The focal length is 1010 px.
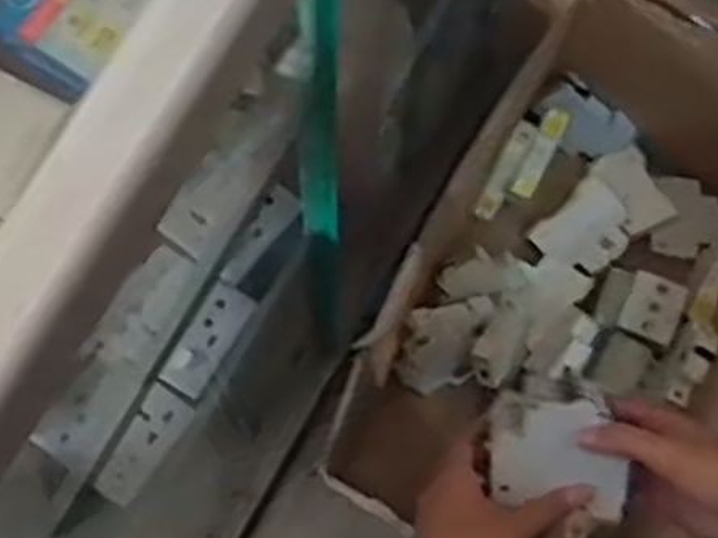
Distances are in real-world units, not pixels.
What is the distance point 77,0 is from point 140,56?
0.16 m

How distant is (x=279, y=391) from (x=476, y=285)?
1.660 ft

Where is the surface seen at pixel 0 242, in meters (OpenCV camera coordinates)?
(-0.104, -0.008, 0.293)

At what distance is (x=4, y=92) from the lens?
45.7cm

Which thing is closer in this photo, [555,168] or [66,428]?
[66,428]

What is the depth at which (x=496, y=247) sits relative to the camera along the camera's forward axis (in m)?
0.93

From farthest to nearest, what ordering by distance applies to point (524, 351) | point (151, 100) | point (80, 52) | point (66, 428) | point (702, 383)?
point (524, 351) > point (702, 383) > point (66, 428) > point (80, 52) > point (151, 100)

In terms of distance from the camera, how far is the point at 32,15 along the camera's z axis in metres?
0.44

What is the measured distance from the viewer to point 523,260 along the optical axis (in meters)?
0.93

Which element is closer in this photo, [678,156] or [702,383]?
[702,383]

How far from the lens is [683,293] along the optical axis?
0.86 m

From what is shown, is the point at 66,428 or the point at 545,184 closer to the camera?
the point at 66,428

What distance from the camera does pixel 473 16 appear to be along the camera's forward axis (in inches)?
40.24

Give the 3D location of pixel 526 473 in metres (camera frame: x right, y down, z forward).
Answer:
(0.096, 0.117, 0.575)

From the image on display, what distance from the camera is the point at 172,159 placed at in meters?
0.32

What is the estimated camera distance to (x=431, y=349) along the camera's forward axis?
86.5 centimetres

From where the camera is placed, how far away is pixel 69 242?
11.86 inches

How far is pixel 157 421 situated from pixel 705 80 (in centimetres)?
52.7

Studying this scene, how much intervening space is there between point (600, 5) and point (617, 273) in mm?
228

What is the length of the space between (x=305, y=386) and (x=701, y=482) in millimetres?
835

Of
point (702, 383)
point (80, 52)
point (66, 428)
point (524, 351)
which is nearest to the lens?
point (80, 52)

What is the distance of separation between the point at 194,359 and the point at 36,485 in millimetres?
146

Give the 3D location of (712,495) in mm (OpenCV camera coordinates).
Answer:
(188, 121, 536)
